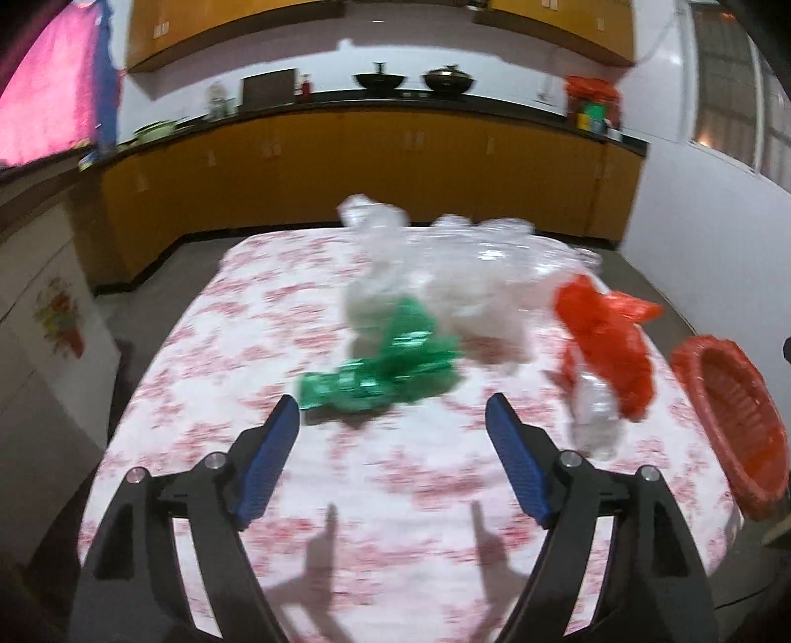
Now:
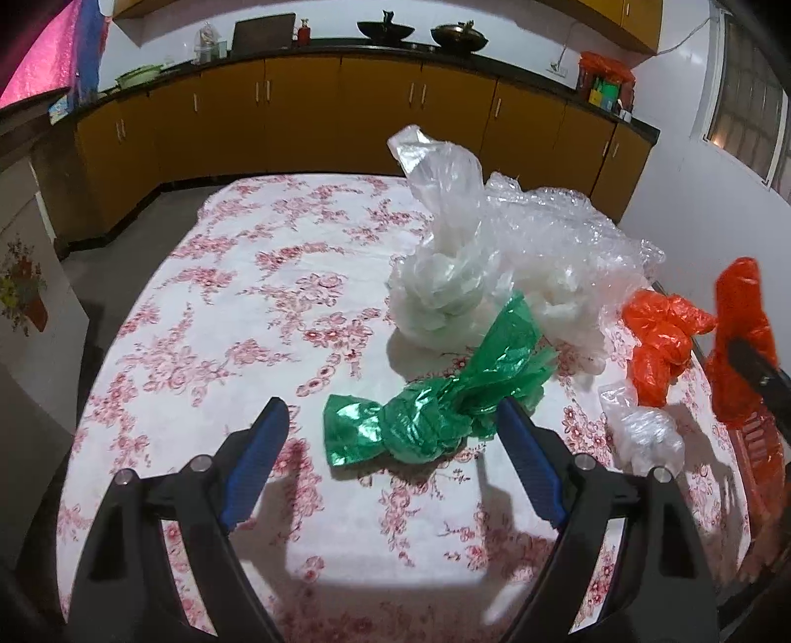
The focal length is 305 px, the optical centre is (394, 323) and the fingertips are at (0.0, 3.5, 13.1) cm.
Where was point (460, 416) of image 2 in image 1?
[383, 381]
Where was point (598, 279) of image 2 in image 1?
[512, 284]
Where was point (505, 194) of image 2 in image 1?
[441, 231]
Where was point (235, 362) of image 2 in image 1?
[246, 359]
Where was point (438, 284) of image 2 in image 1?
[365, 298]
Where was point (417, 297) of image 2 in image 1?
[355, 307]
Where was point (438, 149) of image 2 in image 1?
[374, 209]
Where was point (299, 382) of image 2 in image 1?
[288, 369]
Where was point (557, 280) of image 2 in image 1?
[467, 288]
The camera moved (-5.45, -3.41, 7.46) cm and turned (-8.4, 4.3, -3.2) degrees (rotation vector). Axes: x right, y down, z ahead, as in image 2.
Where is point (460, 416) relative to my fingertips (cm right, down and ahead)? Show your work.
Same point in image 1: (383, 381)
Lens distortion: small
Corrected for the turn = (383, 381) rotated by (8.4, -4.3, 3.2) degrees = (358, 334)
Parallax in x = 358 - 460 = -102 px
Pixels from centre = 358 - 394 = -36 px
Depth = (focal length * move right - pixels from centre * move ahead) / parallax = (305 * (-5.45) - (-36) * 7.46) / (-102) = (-1662.25 - (-268.56)) / (-102) = -1393.69 / (-102) = 13.7 cm
Right of the camera ~ 3.1 cm
Down from the camera ~ 4.3 cm
Offset = (right, down, depth) - fingertips = (3.1, 4.3, 13.7) - (0.0, 3.5, 13.1) = (3.1, 0.8, 0.6) cm
Between the fingers? maybe
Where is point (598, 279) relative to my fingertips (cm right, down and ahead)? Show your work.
Same point in image 1: (512, 284)
Lens distortion: too large to triangulate
Depth by eye ~ 16.5 cm
Right of the camera ~ 13.4 cm
Down from the camera ~ -2.9 cm
Offset = (right, down, depth) - fingertips = (13.4, -2.9, 16.5) - (0.0, 3.5, 13.1) = (13.4, -6.4, 3.4) cm
Between the fingers? no
